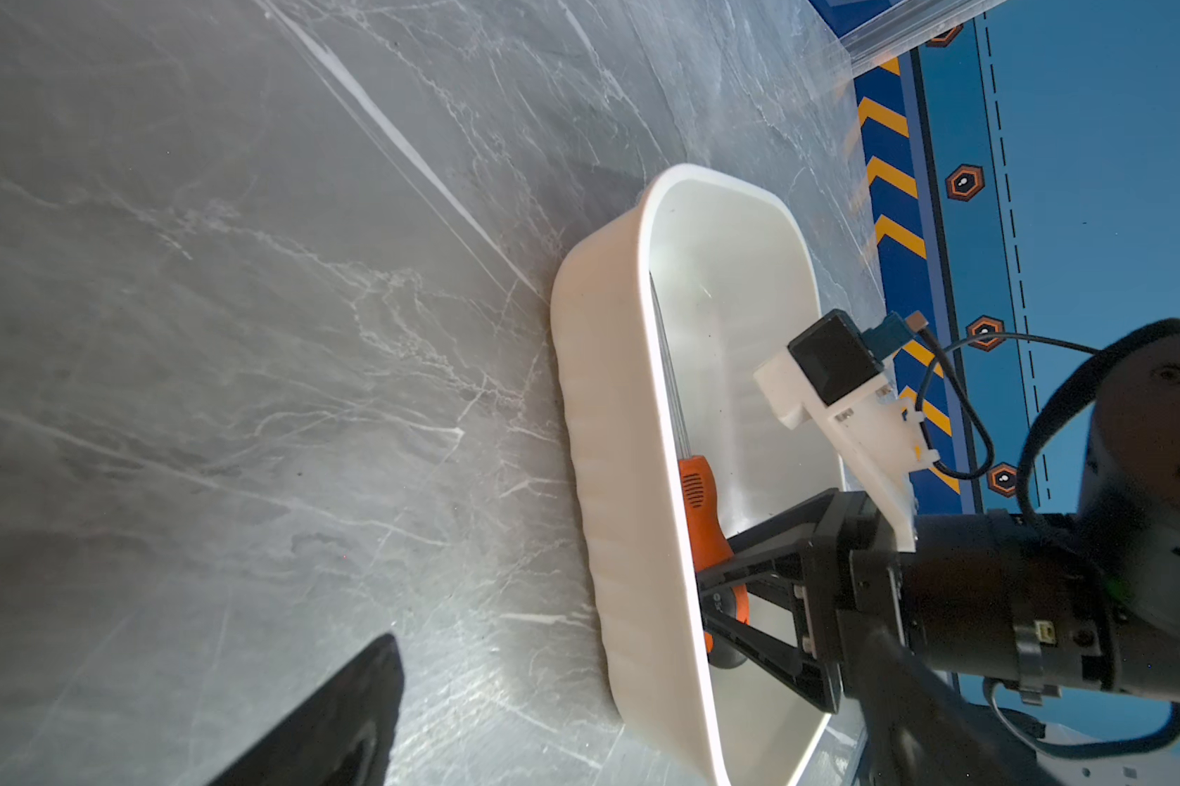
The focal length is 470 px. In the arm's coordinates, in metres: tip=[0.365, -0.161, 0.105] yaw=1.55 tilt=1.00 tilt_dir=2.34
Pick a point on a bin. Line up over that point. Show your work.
Bin: pixel (612, 454)
Going straight down, the gripper lands at: (421, 595)
Error right in the image ≈ 0.052 m
Error up in the image ≈ 0.044 m
Image right, in the arm's axes = (cos(yaw), sin(yaw)) = (cos(1.55), sin(1.55)) = (0.021, 1.000)
Image up, in the arm's axes = (-sin(yaw), cos(yaw)) = (-1.000, 0.021)
Move = error right · image right + error up · image up = 0.052 · (0.021, 1.000) + 0.044 · (-1.000, 0.021) = (-0.043, 0.053) m
New position = tip + move = (0.365, -0.161) + (-0.043, 0.053) = (0.322, -0.108) m
Distance to move = √((-0.043)² + 0.053²) = 0.068 m
Lined up before moving (within 0.02 m)? 0.068 ≥ 0.02, so no
